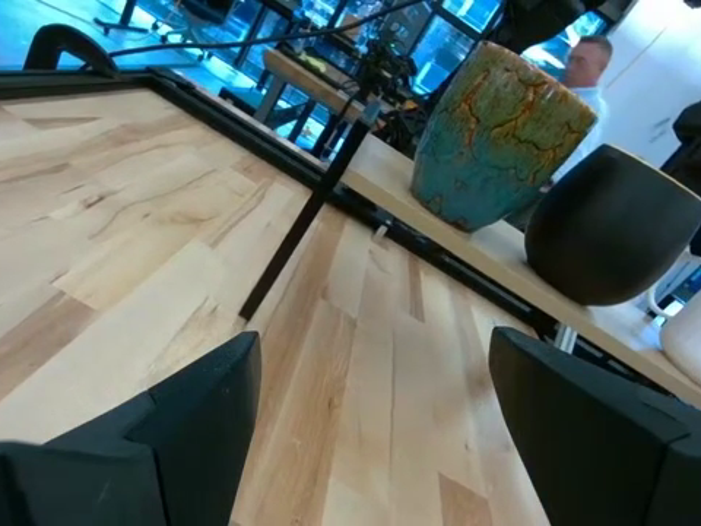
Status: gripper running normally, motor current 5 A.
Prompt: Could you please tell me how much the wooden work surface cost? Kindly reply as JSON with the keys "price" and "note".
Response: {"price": null, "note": "I'm sorry, but the price can't be determined from the photo."}

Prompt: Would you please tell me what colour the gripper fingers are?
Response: The gripper fingers are black.

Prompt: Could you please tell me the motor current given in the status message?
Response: The motor current is given as 5 A.

Prompt: the depth at the point at <484, 468>? Report lengths in centimetres.
Response: Roughly 40.1 cm.

Prompt: What's the range from the camera to the mugs at <611, 219>? Report lengths in centimetres.
Response: Roughly 35.2 cm.

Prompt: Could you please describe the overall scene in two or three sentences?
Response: A tilted view from between two dark gripper fingers shows a light wooden surface made of strips in varied tones. Along its far side is a raised wooden shelf holding cup-like vessels, with some cables and dark equipment nearby. In the background there are large windows and a person standing by a white wall.

